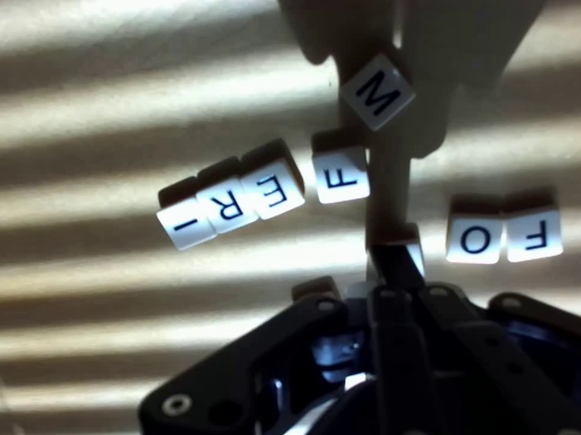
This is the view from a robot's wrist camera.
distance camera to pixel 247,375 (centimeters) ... 9
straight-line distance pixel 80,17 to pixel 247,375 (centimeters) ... 13
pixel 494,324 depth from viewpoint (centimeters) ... 10
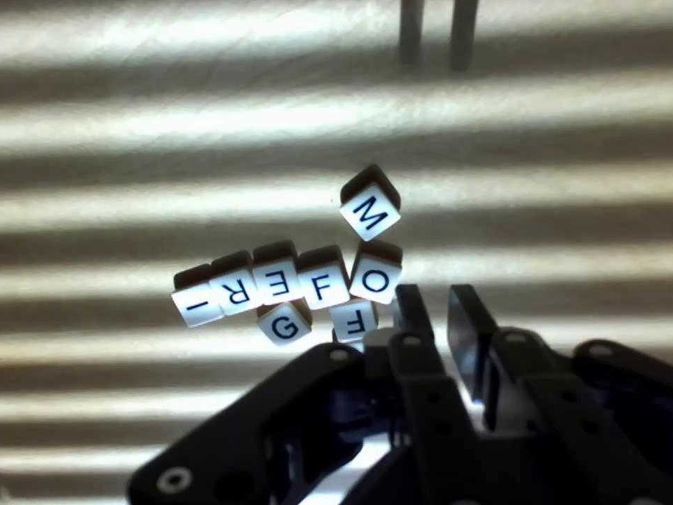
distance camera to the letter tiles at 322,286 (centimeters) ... 22
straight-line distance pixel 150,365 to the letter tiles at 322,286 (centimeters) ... 10
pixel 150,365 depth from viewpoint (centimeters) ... 25
